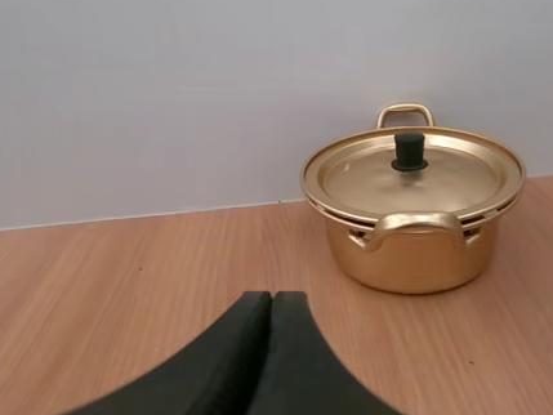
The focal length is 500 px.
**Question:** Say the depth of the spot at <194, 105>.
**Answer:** The camera is 47.1 cm from the spot at <194, 105>.

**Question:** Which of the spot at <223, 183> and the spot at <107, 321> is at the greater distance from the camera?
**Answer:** The spot at <223, 183> is more distant.

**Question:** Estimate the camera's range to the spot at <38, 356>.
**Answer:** I'd say 36.1 cm.

